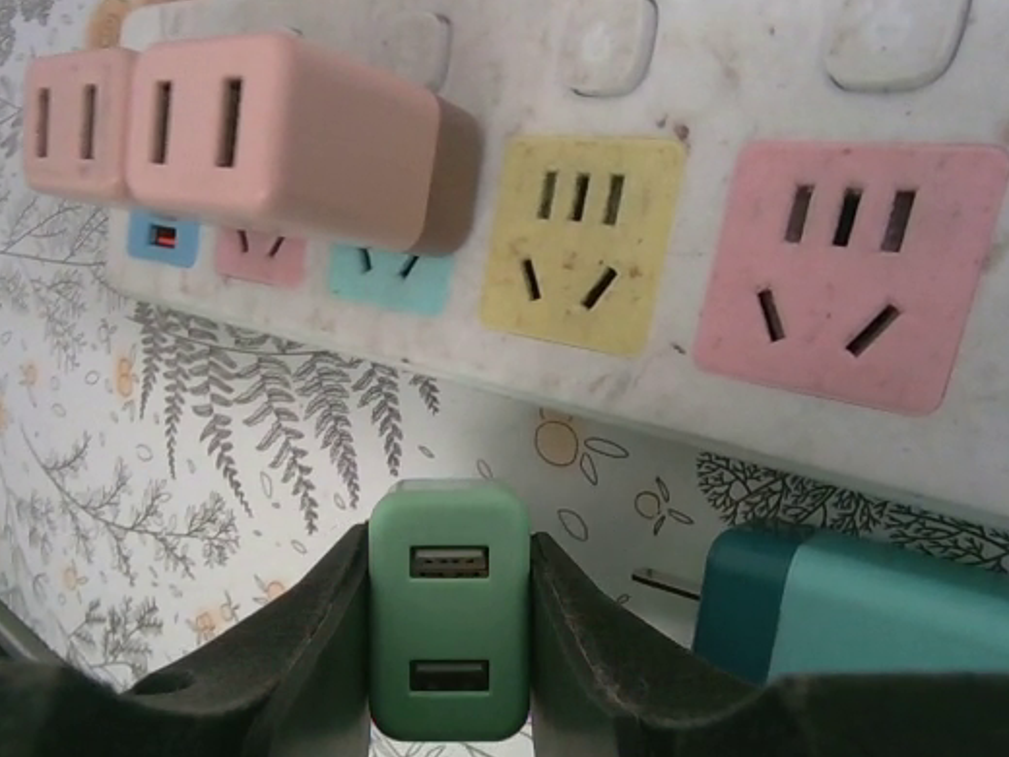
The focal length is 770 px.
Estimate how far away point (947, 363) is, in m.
0.095
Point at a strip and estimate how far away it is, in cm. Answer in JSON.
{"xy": [728, 65], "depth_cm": 11.0}
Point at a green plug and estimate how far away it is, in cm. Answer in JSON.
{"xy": [449, 573], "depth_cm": 11.9}
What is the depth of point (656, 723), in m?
0.056
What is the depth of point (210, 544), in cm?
25.1
